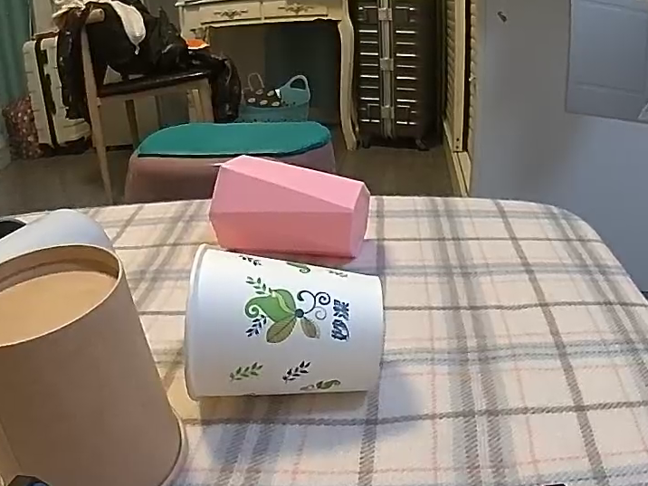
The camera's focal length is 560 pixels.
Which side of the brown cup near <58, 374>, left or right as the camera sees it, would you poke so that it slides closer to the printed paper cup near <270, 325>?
left
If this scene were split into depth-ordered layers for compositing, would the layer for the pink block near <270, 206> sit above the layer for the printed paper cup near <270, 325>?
no
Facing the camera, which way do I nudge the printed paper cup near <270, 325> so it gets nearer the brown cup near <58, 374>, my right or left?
right
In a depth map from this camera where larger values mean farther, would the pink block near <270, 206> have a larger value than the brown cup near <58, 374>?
yes
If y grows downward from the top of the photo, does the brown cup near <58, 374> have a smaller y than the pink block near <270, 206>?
no
